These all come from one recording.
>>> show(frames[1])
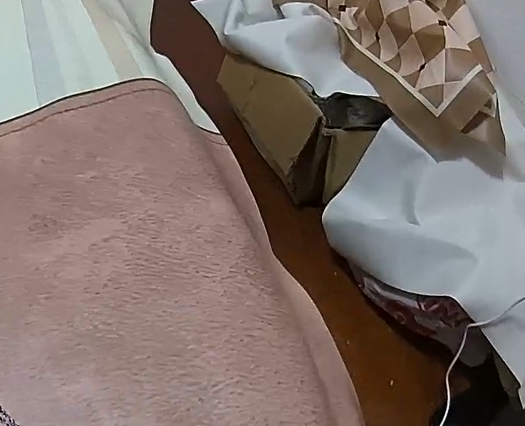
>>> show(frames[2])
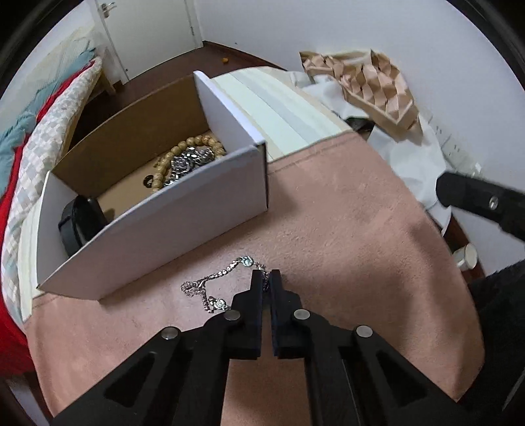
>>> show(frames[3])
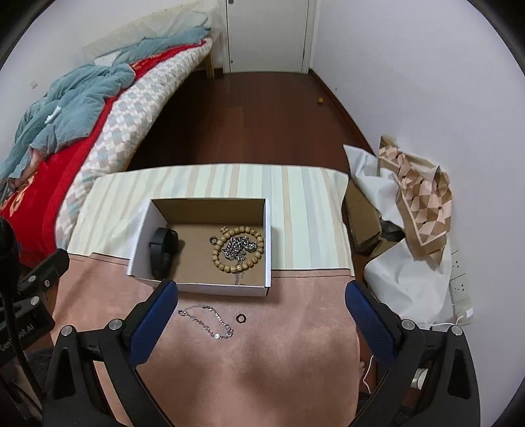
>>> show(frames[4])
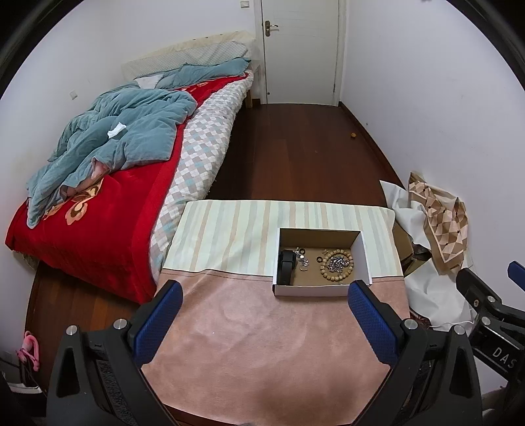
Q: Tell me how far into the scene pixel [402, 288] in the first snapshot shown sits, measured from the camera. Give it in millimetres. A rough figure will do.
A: 544
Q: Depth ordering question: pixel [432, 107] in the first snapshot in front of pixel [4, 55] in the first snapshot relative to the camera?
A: No.
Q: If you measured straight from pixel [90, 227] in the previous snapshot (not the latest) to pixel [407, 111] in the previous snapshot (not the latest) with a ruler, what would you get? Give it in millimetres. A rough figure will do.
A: 1185
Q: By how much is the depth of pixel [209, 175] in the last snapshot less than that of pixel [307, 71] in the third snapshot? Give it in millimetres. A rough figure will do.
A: 1117
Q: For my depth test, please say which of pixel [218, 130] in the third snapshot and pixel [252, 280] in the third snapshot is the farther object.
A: pixel [218, 130] in the third snapshot
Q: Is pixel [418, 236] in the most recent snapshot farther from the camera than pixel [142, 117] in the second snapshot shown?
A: Yes.
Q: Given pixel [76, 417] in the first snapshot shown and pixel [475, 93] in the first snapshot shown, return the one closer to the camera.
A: pixel [76, 417] in the first snapshot shown
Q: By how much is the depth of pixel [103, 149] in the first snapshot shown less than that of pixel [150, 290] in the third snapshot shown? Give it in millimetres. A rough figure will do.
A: 83
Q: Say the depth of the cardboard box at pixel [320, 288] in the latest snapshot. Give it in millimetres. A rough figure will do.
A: 336
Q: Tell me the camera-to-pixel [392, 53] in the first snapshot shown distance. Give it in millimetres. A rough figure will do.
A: 643
